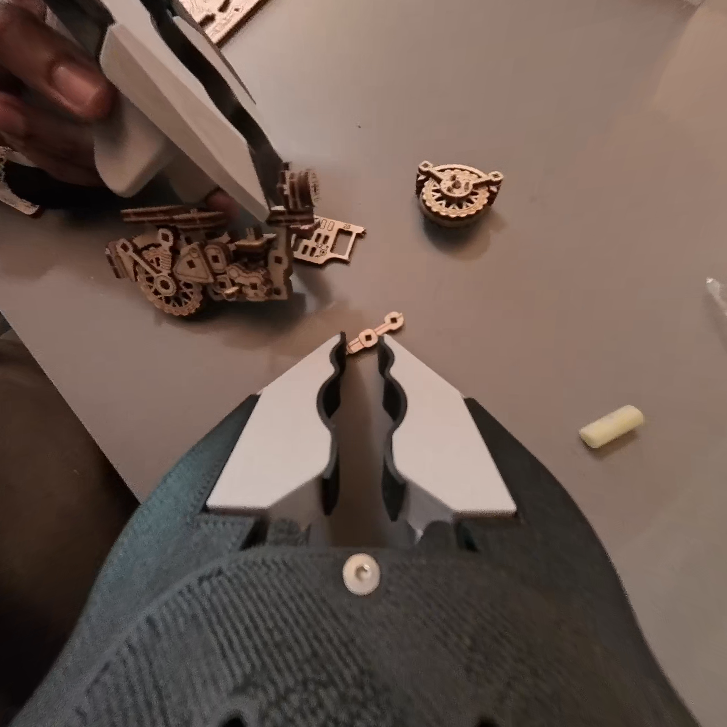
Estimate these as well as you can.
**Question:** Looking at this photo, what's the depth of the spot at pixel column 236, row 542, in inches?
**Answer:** 2 inches

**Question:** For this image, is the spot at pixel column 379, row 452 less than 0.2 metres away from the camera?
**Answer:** Yep

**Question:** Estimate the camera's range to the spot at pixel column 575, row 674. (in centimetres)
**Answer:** 4 centimetres

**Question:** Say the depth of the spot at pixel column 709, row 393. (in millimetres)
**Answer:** 145 millimetres

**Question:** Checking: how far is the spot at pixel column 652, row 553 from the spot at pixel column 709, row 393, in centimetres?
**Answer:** 8 centimetres

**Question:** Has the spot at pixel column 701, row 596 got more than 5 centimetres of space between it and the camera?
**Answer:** Yep

